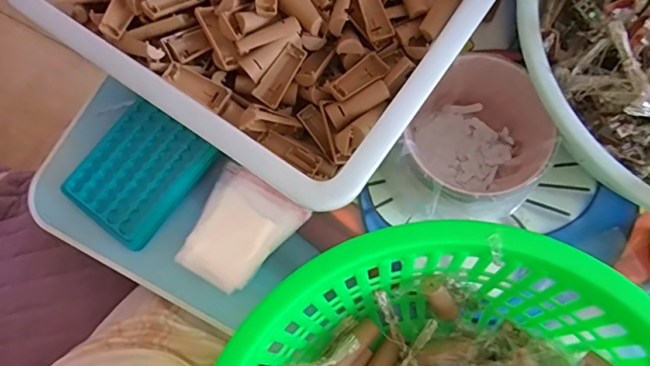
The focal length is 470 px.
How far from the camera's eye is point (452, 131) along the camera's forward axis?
1.434ft

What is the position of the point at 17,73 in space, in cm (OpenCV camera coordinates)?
(-69.7, -24.7, 106.7)

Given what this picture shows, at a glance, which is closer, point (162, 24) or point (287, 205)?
point (162, 24)

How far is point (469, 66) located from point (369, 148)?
0.131 meters

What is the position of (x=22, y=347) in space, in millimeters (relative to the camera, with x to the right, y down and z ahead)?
(-304, 165, 473)

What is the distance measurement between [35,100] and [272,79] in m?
0.945

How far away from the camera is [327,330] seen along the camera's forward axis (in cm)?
37.2

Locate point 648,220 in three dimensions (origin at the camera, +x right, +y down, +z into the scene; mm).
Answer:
(282, 33, 409)

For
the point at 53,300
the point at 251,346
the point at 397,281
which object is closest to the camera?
the point at 251,346

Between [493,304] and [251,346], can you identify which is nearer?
[251,346]

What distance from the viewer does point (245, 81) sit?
372 millimetres

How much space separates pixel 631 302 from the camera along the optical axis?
290mm

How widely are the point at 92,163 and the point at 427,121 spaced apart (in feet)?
1.021

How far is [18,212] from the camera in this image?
21.08 inches

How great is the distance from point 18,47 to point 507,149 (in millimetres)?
1117

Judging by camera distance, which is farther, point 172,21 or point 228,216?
point 228,216

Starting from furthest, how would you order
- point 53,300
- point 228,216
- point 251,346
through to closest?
point 53,300 → point 228,216 → point 251,346

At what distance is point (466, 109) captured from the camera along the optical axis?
44.0cm

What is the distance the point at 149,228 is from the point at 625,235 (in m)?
0.416

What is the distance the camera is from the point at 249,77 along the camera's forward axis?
369 mm

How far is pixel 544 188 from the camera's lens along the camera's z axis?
428mm

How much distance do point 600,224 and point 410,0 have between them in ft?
0.835

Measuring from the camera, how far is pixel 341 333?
37.2 cm
